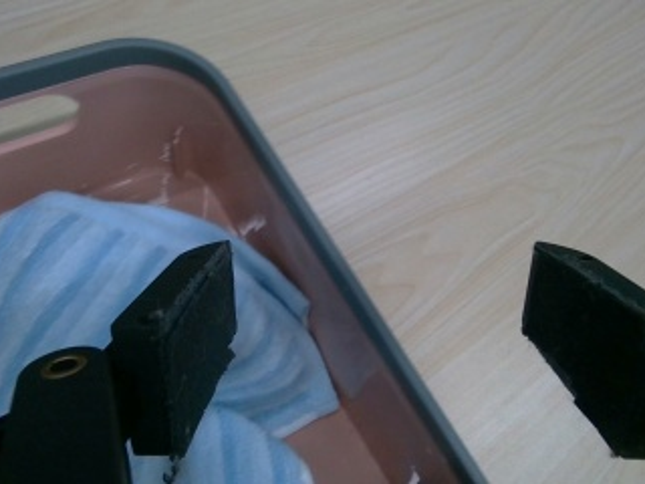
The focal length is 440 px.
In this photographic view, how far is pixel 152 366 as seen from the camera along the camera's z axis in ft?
0.220

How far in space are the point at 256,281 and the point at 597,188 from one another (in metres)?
0.279

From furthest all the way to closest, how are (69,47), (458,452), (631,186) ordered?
(631,186) → (69,47) → (458,452)

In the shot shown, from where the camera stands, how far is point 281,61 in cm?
30.9

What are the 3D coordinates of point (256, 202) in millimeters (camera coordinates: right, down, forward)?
(-30, -18, 205)

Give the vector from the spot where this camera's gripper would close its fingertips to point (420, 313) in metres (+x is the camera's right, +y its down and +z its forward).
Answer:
(0.044, 0.036, 0.148)

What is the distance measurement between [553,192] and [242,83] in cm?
23.6

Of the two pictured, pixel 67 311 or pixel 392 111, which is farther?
pixel 392 111

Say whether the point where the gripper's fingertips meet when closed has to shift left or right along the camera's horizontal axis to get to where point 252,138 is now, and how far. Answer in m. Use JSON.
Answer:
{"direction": "left", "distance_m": 0.043}

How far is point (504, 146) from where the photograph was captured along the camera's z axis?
1.061 feet

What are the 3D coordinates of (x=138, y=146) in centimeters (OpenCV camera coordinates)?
(-9.4, -4.9, 22.8)

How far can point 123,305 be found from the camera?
0.163 meters

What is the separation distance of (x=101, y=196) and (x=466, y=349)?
0.731 feet

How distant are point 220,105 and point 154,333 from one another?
144mm

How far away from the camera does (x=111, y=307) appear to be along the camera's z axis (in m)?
0.162

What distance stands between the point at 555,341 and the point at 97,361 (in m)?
0.083

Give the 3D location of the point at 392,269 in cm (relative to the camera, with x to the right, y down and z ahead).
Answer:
(4.3, 1.7, 26.9)

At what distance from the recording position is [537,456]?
0.244m

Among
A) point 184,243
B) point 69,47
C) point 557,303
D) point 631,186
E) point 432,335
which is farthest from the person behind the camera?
point 631,186

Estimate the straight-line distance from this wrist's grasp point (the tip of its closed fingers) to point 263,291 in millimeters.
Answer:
97

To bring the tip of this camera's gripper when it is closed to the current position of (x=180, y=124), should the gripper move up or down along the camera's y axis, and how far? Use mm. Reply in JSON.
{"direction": "up", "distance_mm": 66}

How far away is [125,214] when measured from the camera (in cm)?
19.2

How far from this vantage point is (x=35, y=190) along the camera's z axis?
0.216 metres

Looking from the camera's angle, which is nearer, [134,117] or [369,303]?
[369,303]

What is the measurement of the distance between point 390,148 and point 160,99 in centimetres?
15.5

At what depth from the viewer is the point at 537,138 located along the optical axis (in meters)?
0.334

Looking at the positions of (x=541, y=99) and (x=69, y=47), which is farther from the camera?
(x=541, y=99)
